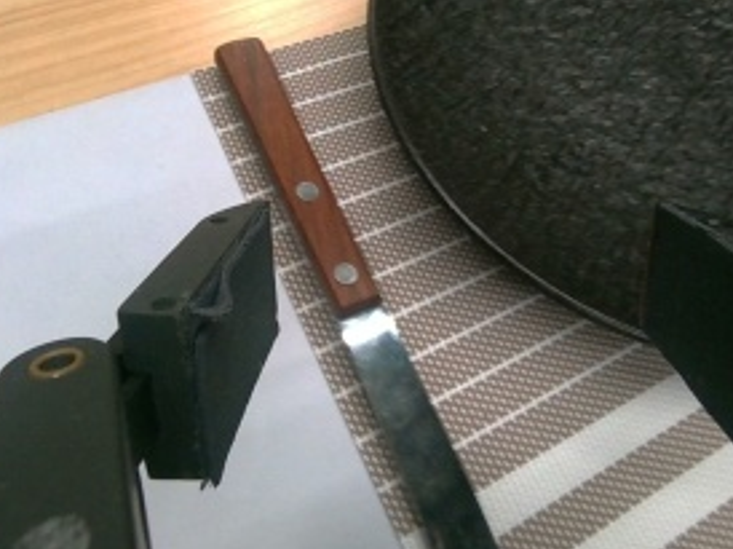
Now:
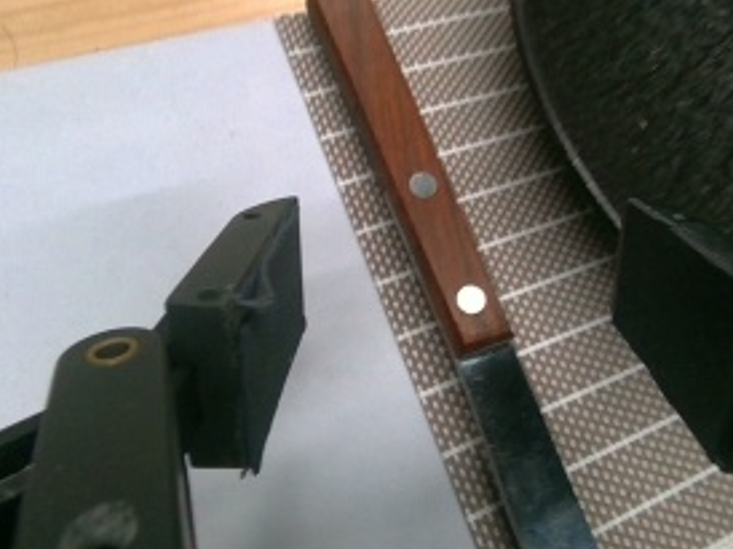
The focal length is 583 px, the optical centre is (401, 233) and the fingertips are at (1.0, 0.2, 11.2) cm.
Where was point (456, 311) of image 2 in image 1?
[334, 283]
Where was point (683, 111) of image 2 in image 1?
[520, 116]
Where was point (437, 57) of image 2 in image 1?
[319, 93]
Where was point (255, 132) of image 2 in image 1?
[178, 163]
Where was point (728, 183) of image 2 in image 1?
[557, 168]
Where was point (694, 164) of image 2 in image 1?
[527, 157]
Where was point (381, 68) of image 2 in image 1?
[274, 105]
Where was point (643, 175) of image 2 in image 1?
[481, 168]
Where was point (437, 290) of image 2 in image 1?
[320, 269]
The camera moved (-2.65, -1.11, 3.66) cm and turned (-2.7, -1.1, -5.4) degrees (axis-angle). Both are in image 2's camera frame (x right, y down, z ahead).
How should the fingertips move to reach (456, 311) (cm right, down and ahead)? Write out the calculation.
In image 1: (334, 283)
Lens distortion: small
With the camera's turn undone = (334, 283) rotated by (2.7, 1.1, 5.4) degrees = (342, 249)
Shift in x = 342 - 456 = -114 px
Pixels from centre = 342 - 401 = -59 px
Depth = (focal length * move right - pixels from centre * move ahead) / shift = (583 * (-2.65) - (-59) * 3.66) / (-114) = (-1544.95 - (-215.94)) / (-114) = -1329.01 / (-114) = 11.7 cm
Right of the camera = (x - centre x) * depth / focal length = (456 - 401) * 11.7 / 583 = 1.1 cm
Down from the camera = (y - centre y) * depth / focal length = (311 - 233) * 11.7 / 583 = 1.6 cm
Offset = (right, down, depth) - fingertips = (1.1, 1.6, 11.7) - (1.0, 0.2, 11.2) = (0.1, 1.4, 0.5) cm
Between the fingers? maybe
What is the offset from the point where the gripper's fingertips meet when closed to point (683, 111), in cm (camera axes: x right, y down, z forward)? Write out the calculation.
In image 1: (520, 116)
Lens distortion: small
With the camera's turn undone = (520, 116) rotated by (2.7, 1.1, 5.4) degrees = (545, 99)
Shift in x = 545 - 683 = -138 px
Pixels from centre = 545 - 401 = 144 px
Depth = (focal length * move right - pixels from centre * move ahead) / shift = (583 * (-2.65) - 144 * 3.66) / (-138) = (-1544.95 - 527.04) / (-138) = -2071.99 / (-138) = 15.0 cm
Right of the camera = (x - centre x) * depth / focal length = (683 - 401) * 15.0 / 583 = 7.3 cm
Down from the camera = (y - centre y) * depth / focal length = (111 - 233) * 15.0 / 583 = -3.1 cm
Offset = (right, down, depth) - fingertips = (7.3, -3.1, 15.0) - (1.0, 0.2, 11.2) = (6.3, -3.3, 3.8) cm
Between the fingers? no
